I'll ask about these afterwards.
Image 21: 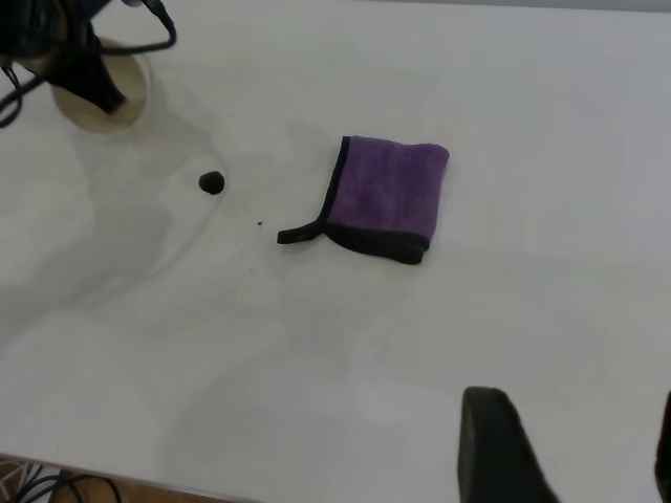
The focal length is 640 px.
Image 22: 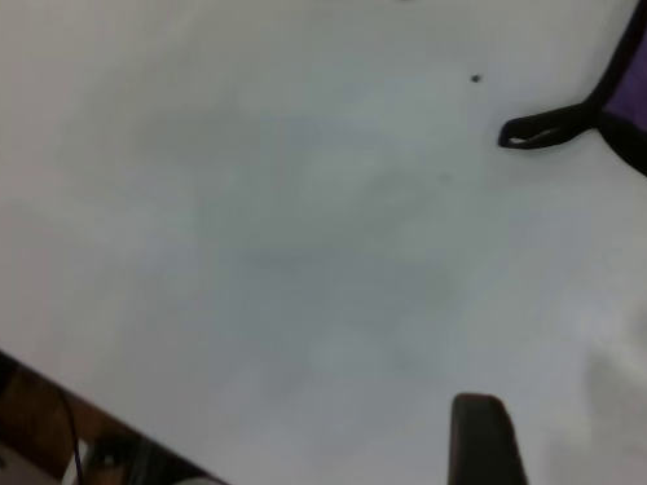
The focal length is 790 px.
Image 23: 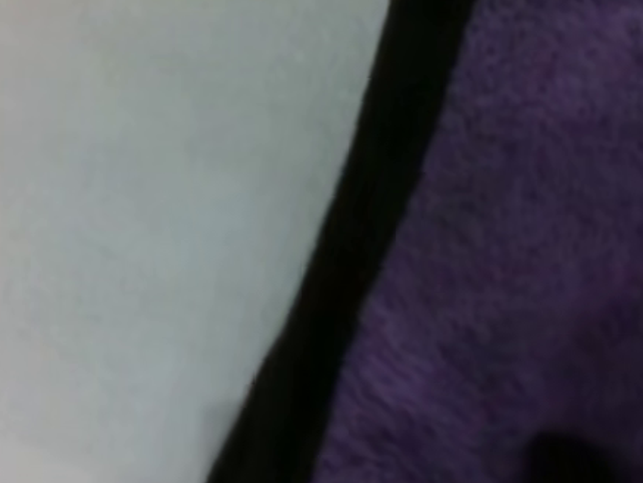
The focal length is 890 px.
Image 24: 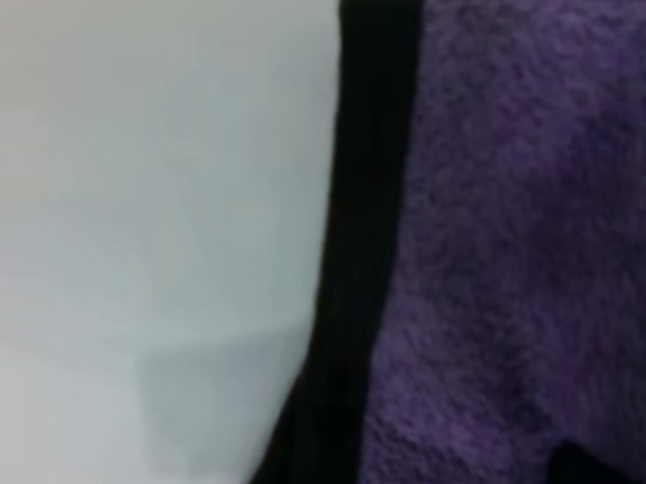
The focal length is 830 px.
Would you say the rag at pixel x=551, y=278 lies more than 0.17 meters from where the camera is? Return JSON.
{"result": false}

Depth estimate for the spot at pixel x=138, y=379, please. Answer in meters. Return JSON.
{"result_m": 0.133}

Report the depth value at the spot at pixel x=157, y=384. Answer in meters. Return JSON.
{"result_m": 0.133}

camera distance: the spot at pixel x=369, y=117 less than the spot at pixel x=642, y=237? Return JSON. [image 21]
{"result": false}

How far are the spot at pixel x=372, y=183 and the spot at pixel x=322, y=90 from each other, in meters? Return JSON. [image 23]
{"result_m": 0.016}

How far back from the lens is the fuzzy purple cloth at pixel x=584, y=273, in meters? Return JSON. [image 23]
{"result_m": 0.120}

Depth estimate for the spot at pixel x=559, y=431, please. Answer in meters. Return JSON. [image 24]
{"result_m": 0.123}

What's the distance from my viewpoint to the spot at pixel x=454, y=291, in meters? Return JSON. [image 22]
{"result_m": 0.397}

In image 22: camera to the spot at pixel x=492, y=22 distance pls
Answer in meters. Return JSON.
{"result_m": 0.413}

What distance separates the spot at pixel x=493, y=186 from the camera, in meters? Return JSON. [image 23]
{"result_m": 0.119}

